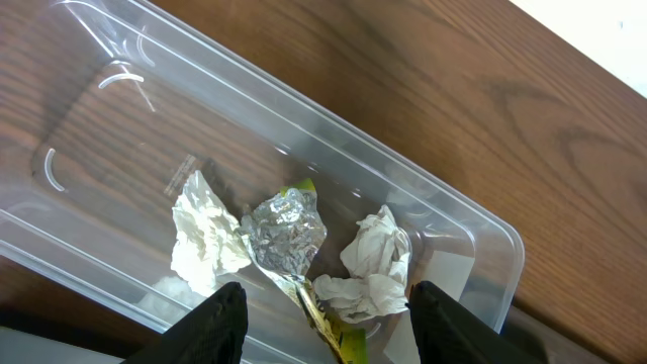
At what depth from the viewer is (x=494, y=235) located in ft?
0.651

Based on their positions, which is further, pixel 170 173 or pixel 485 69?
pixel 485 69

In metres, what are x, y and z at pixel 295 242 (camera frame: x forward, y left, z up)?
(0.234, 0.021, -0.042)

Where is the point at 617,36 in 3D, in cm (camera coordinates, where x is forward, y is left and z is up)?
(35.1, -31.5, 15.8)

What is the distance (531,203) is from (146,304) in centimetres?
33.0

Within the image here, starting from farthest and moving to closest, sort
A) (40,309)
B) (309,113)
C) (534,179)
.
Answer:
(534,179)
(40,309)
(309,113)

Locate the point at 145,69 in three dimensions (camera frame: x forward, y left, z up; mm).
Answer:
(254, 141, 89)

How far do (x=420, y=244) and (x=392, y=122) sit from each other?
11.0 centimetres

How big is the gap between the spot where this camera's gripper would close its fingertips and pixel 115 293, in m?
0.111

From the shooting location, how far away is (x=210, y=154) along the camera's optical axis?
10.18 inches

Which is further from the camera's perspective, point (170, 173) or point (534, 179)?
point (534, 179)

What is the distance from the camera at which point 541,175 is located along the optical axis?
0.323 metres

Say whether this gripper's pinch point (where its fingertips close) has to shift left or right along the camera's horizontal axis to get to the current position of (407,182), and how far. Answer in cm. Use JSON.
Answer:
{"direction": "right", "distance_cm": 5.1}

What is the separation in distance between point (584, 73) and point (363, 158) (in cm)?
31.4

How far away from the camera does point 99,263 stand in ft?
0.762

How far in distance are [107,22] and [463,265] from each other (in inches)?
11.79

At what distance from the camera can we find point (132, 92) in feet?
0.827

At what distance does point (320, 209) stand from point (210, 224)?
0.088 m

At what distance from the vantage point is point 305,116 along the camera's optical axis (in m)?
0.185

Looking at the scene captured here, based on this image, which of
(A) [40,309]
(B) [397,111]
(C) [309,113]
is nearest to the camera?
(C) [309,113]

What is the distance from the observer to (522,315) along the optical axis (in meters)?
0.298

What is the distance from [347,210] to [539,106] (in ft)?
0.762

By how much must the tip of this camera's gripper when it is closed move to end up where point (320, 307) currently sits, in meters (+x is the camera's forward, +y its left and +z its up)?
(0.140, 0.002, -0.056)

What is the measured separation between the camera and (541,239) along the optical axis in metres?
0.314

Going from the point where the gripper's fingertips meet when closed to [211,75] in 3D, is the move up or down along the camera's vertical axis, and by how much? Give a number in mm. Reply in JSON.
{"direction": "up", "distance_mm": 98}

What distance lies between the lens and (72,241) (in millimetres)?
231

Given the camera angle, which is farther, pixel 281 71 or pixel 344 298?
pixel 281 71
